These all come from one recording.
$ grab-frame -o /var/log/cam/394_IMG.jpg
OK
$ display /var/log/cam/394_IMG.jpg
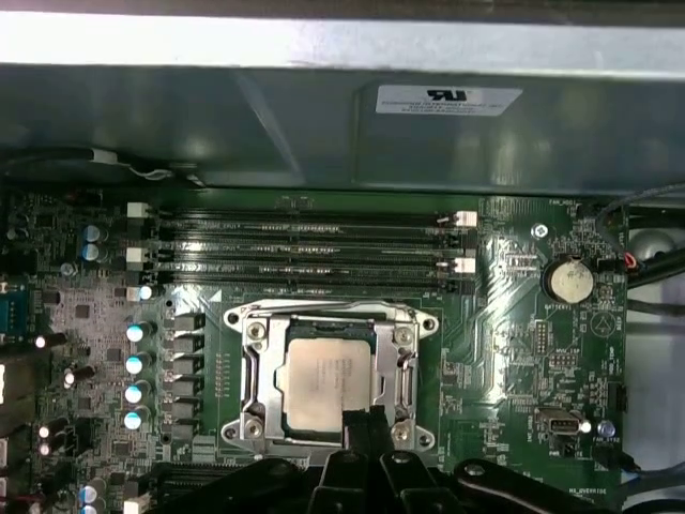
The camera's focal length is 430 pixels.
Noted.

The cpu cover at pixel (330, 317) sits 20.2 cm from the camera.
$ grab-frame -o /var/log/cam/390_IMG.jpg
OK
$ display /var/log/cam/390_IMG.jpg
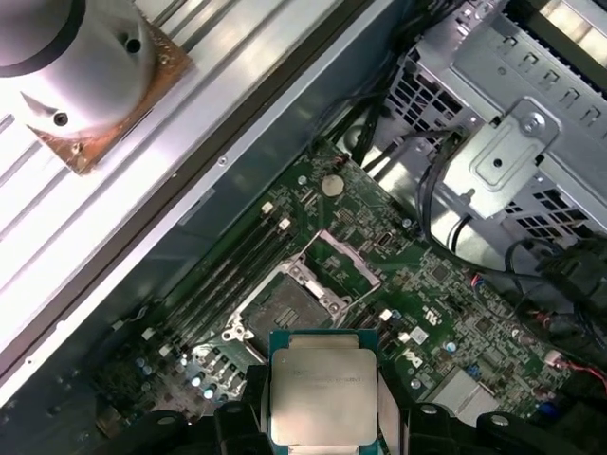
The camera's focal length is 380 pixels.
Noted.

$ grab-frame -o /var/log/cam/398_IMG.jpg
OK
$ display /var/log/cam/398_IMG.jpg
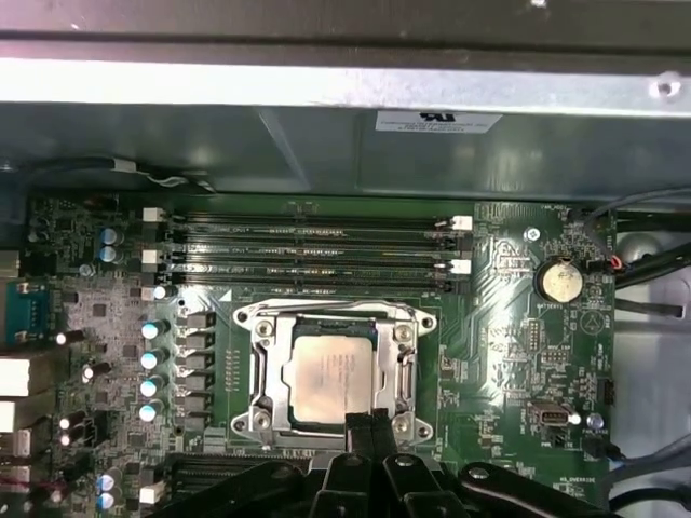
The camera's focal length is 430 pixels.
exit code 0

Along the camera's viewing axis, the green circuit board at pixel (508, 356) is 21.8 cm out.
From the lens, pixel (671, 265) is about 22.4 cm away.
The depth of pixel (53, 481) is 19.9 cm.
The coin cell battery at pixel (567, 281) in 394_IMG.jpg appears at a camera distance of 19.8 cm.
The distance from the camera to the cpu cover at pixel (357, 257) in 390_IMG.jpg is 33.3 cm.
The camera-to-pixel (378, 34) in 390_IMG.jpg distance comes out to 26.5 cm.
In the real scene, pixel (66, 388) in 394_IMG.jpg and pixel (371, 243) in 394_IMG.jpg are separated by 16.3 cm, point to point.
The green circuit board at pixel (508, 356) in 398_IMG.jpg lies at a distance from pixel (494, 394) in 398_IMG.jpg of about 2.1 cm.
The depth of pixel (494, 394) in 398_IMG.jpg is 21.8 cm.
